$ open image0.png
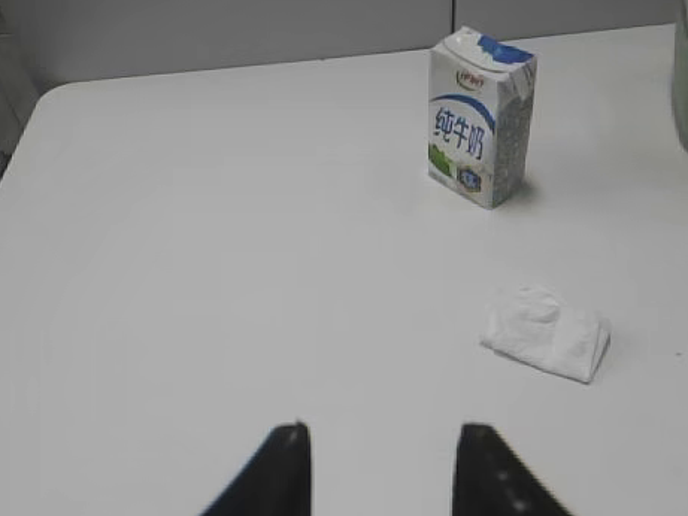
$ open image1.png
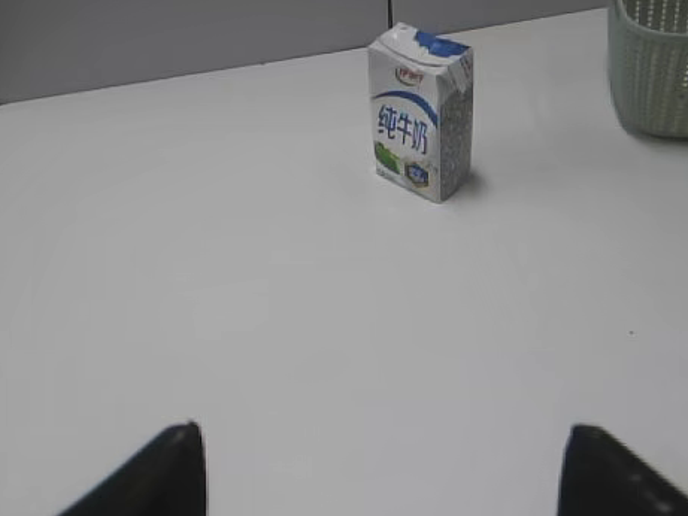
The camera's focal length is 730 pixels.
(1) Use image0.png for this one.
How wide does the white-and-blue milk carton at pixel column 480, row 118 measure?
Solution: 6.7 cm
